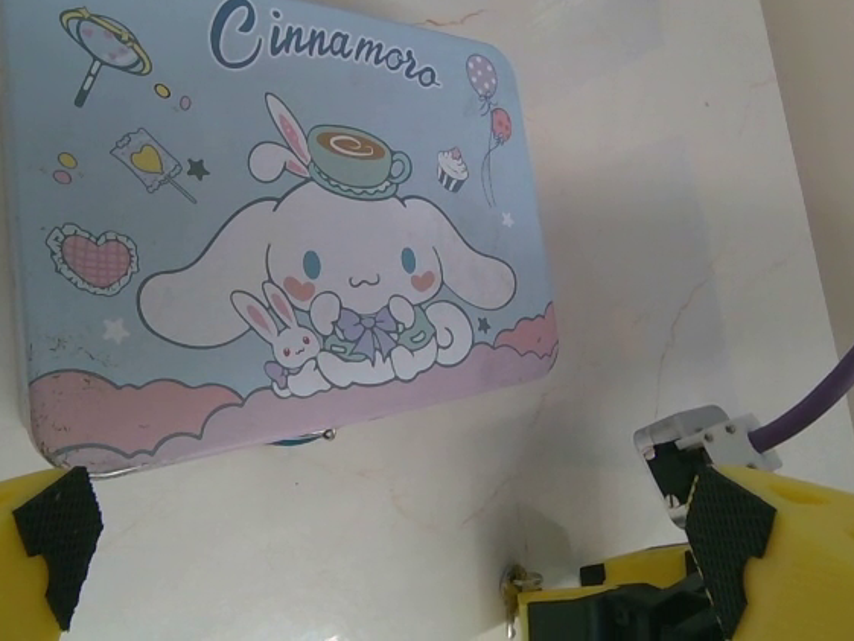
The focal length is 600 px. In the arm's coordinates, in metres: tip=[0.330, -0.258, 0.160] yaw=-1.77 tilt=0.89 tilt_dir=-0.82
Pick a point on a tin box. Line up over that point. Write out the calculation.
Tin box: pixel (271, 198)
Spot straight below the gripper: (225, 470)
Gap right in the picture ≈ 0.008 m
Gap up in the picture ≈ 0.072 m
Picture right, in the arm's axes = (cos(yaw), sin(yaw)) = (cos(-1.77), sin(-1.77)) = (-0.198, -0.980)
Picture up, in the arm's axes = (-sin(yaw), cos(yaw)) = (0.980, -0.198)
Move = gap right × picture right + gap up × picture up = 0.008 × (-0.198, -0.980) + 0.072 × (0.980, -0.198) = (0.069, -0.022) m
Target = tip + move = (0.330, -0.258) + (0.069, -0.022) = (0.399, -0.280) m
Length of the move = √(0.069² + (-0.022)²) = 0.072 m
Lined up already (within 0.02 m)? 0.072 ≥ 0.02, so no
